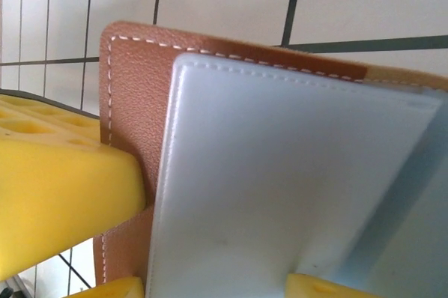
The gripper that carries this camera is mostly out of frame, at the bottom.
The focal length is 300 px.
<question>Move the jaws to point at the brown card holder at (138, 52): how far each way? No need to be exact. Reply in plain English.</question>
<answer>2 cm to the left and 7 cm up, roughly.</answer>
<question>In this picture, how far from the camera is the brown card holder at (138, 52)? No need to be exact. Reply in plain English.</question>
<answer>Somewhere near 6 cm.</answer>
